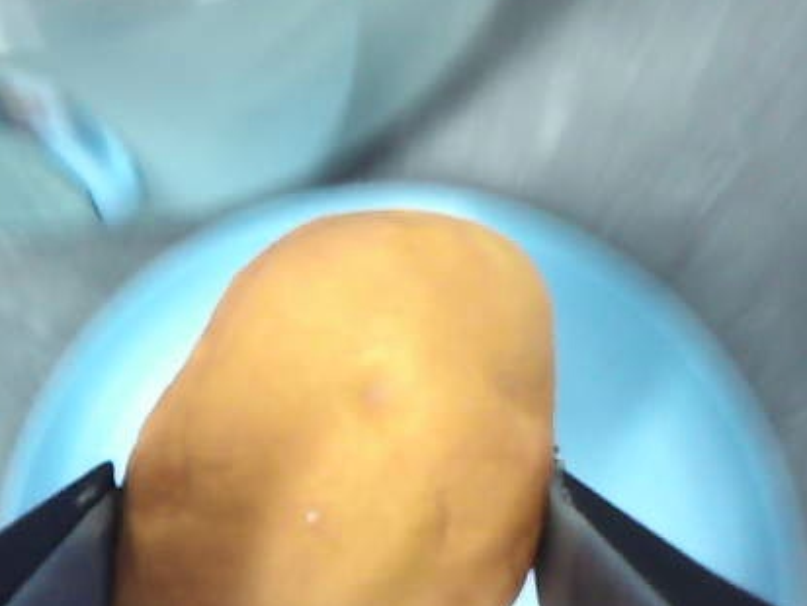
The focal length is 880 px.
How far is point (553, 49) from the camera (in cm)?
26.7
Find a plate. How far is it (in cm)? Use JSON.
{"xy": [665, 431], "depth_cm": 24.1}
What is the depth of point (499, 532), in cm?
10.8
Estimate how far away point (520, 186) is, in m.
0.260
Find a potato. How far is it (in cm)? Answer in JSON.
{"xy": [335, 495], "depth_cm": 9.9}
